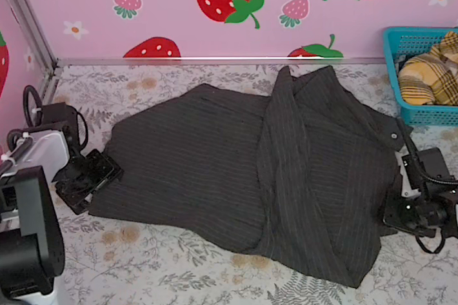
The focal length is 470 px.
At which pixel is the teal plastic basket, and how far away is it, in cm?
(400, 41), 118.1 cm
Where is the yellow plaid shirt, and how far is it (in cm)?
(446, 75), 106.5 cm
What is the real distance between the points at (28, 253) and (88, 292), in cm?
41.0
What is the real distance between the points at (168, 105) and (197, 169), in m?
0.187
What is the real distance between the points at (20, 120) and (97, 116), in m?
0.236
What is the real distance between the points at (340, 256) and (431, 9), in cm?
63.8
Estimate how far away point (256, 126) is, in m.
1.089
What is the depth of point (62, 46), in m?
1.231
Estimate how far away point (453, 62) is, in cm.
111.7
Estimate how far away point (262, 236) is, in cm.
92.0
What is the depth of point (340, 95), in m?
1.087
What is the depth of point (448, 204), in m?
0.667
